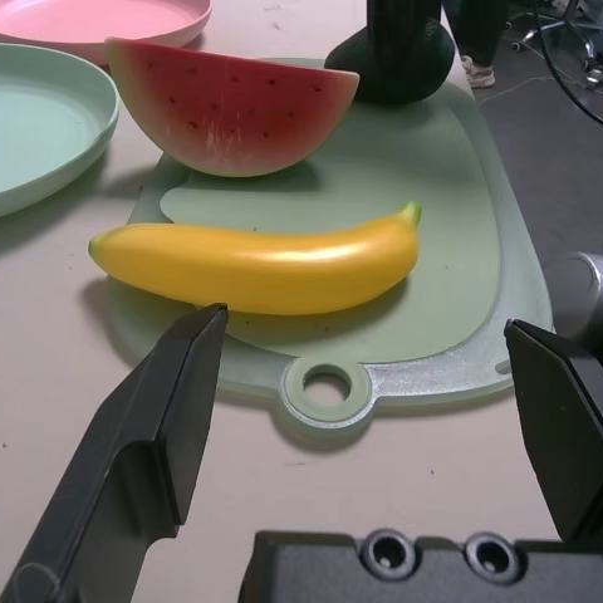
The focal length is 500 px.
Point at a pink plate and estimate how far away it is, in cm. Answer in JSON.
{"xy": [69, 25], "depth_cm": 41.2}
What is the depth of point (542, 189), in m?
1.620
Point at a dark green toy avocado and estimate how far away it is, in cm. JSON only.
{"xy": [402, 55], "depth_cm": 32.4}
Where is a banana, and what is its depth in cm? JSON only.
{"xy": [259, 273], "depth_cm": 19.5}
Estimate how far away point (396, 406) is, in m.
0.193
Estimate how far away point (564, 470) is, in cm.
9.4
